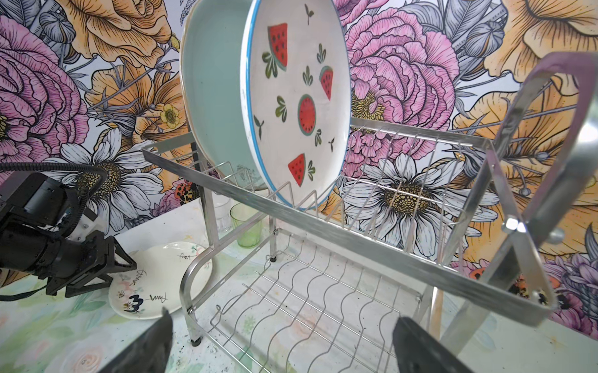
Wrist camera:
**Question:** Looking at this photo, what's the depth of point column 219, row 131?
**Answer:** 0.230 m

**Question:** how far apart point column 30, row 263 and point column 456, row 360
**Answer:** 0.479 m

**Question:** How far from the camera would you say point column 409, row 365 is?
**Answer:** 0.082 m

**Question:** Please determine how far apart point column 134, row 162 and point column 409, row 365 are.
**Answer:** 0.762 m

